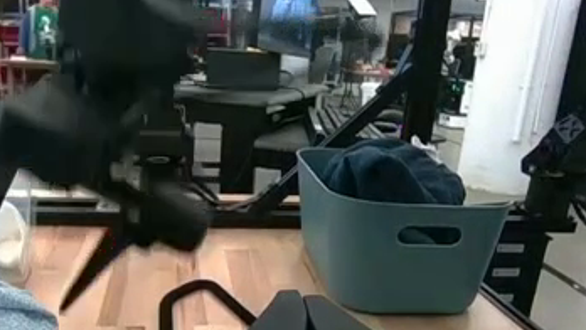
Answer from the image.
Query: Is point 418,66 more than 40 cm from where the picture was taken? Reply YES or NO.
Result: YES
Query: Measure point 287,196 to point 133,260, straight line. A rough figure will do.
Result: 29 cm
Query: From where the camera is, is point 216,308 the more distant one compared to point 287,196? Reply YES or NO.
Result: NO
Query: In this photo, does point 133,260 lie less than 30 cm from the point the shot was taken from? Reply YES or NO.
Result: NO
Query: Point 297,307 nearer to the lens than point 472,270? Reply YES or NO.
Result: YES
